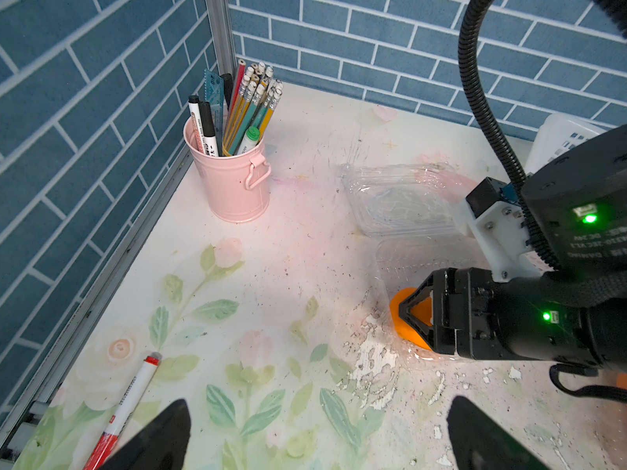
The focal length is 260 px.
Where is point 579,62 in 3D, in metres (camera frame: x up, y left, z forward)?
(0.297, -0.492, 0.495)

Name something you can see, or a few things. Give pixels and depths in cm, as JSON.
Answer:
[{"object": "red marker", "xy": [126, 411], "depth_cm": 26.3}]

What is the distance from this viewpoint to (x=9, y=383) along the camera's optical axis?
0.910 ft

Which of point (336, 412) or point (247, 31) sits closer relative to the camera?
point (336, 412)

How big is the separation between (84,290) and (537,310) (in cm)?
48.8

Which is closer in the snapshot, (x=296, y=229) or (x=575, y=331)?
(x=575, y=331)

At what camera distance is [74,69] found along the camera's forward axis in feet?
1.005

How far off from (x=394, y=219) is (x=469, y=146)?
0.870 feet

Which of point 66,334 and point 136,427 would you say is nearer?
point 136,427

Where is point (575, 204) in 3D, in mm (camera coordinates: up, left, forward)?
(13, -117, 116)

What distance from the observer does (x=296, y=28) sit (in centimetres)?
55.0

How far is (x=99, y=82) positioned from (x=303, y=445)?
460 mm

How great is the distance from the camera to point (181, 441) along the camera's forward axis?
83 mm

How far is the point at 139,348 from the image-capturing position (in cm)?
29.9

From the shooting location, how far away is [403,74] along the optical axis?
1.866 feet

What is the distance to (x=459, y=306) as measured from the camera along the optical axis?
0.200 metres

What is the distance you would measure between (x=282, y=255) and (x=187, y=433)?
0.290 m

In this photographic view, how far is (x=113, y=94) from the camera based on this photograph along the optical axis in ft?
1.185
